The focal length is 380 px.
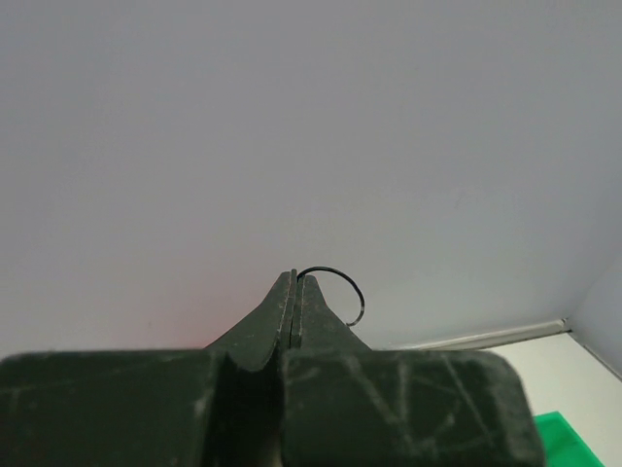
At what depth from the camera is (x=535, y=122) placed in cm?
53.7

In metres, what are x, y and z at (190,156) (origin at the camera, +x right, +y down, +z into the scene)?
(-0.129, -0.087, 0.400)

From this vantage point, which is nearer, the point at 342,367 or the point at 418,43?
the point at 342,367

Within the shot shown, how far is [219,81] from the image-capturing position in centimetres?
36.7

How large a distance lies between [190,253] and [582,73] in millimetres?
576

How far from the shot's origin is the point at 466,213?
59.9 centimetres

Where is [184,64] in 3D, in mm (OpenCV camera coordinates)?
(-120, -161, 349)

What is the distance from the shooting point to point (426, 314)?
728 millimetres

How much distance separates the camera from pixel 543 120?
1.774 feet

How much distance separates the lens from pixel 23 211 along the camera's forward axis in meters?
0.372

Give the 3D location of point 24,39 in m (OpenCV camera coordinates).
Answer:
(-0.230, -0.158, 0.300)

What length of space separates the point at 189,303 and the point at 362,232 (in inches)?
10.18

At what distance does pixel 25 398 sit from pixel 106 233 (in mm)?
435

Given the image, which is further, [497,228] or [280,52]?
[497,228]

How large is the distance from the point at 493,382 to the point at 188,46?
0.383 metres

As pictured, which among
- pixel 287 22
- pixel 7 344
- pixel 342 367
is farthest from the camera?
pixel 7 344

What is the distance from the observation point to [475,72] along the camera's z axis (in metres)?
0.457

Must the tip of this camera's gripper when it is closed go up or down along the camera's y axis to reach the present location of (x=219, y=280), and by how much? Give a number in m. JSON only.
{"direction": "down", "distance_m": 0.040}

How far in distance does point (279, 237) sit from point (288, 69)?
0.685ft

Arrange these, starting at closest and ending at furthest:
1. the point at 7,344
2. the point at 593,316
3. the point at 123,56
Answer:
the point at 123,56 → the point at 7,344 → the point at 593,316

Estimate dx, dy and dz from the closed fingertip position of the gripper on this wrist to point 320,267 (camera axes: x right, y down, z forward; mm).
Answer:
(15, 25, 409)

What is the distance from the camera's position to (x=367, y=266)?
0.592 metres

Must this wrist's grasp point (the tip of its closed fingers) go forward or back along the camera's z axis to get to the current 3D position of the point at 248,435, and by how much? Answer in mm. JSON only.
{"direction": "back", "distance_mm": 94}

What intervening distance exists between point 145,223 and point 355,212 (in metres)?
0.264

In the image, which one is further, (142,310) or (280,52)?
(142,310)

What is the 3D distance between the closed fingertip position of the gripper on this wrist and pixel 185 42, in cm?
29.1

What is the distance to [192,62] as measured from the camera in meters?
0.350
